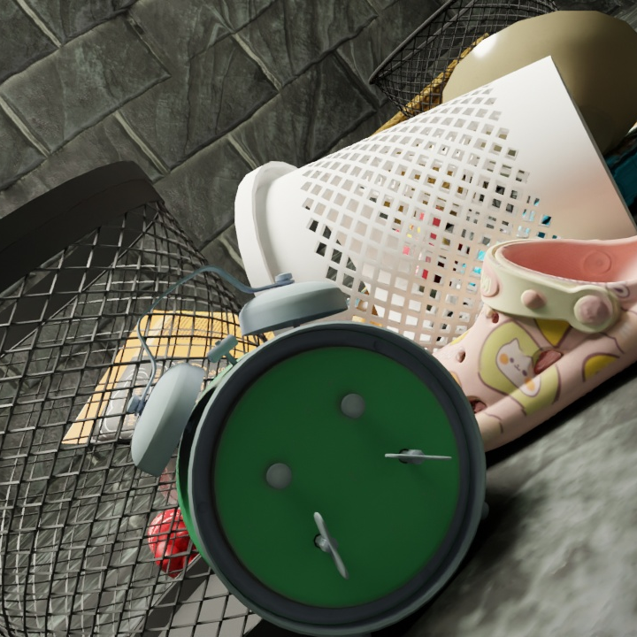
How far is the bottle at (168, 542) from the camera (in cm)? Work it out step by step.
Edge pixels: (158, 513), (181, 571)
Actual size ≈ 4.9 cm
Size in pixels = √((181 - 158)² + (571 - 513)²) = 62 px
Focal length ≈ 810 px
Depth = focal length × actual size / size in pixels = 810 × 4.9 / 62 = 64.0 cm
